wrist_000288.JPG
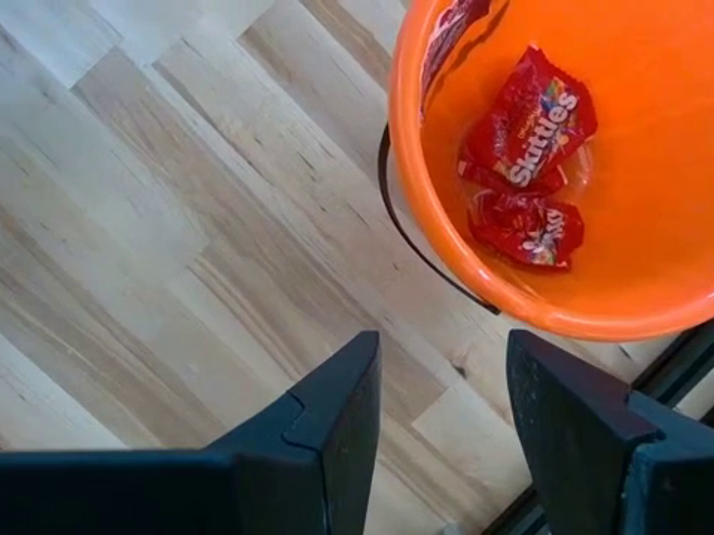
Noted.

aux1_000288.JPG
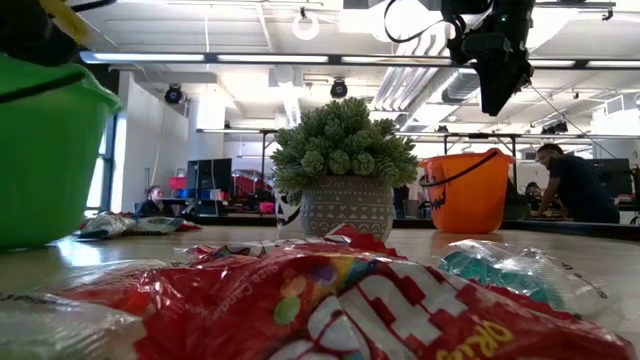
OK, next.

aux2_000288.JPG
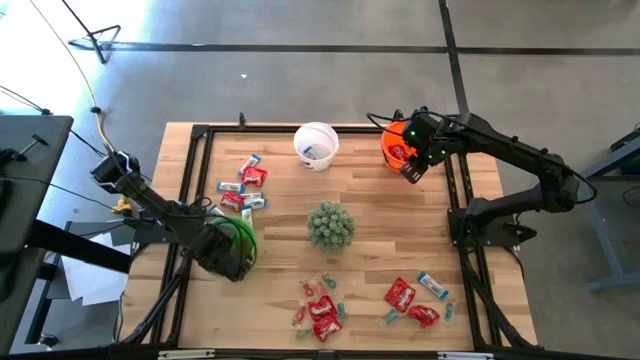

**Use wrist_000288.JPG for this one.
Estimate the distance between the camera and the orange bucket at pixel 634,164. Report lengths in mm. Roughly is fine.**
254 mm

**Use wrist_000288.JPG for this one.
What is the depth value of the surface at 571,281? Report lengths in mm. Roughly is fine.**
218 mm

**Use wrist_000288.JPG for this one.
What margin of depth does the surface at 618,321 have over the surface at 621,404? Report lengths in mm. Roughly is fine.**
99 mm

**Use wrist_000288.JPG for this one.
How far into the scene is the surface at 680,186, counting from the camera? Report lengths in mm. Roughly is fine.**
219 mm

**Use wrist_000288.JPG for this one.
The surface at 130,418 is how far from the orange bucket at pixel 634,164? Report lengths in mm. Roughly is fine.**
334 mm

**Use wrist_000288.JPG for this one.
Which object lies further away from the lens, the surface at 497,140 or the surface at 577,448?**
the surface at 497,140

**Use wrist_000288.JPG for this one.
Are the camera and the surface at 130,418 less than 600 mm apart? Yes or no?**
yes

